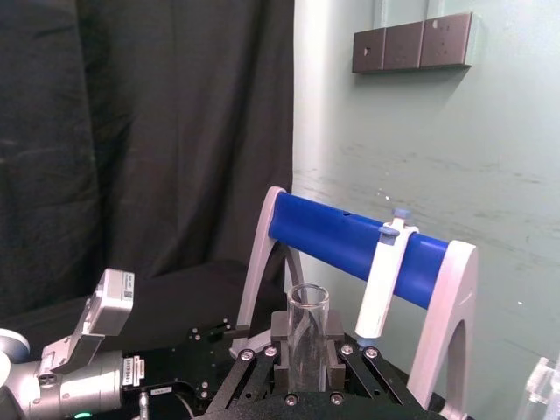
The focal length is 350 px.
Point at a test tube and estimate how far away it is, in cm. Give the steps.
Pixel: (302, 293)
Endpoints: (288, 337), (325, 337)
Size in the image = 325 - 288 = 37 px
Physical size ≈ 1.5 cm
Depth = focal length · physical size / size in the image = 350 · 1.5 / 37 = 14.2 cm
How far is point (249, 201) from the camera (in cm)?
91.5
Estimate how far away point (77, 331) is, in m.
0.301
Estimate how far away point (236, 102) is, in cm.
80.6
